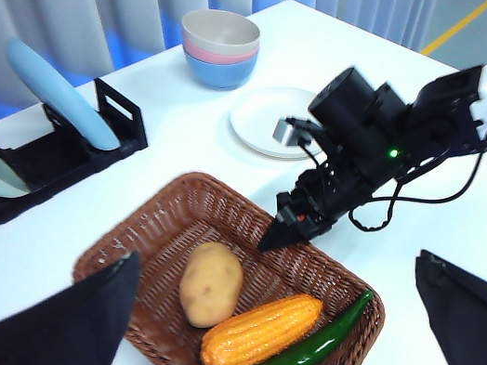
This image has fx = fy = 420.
sideways offset of the green cucumber at pixel (300,356) from fingertips ... Right by 0.022 m
Cam view up-or-down from the gripper's centerline for the corn at pixel (258,333) ... Down
gripper lateral delta to the corn at pixel (258,333) ... Left by 0.021 m
the corn at pixel (258,333) ahead of fingertips along the gripper's axis ... 0.237 m
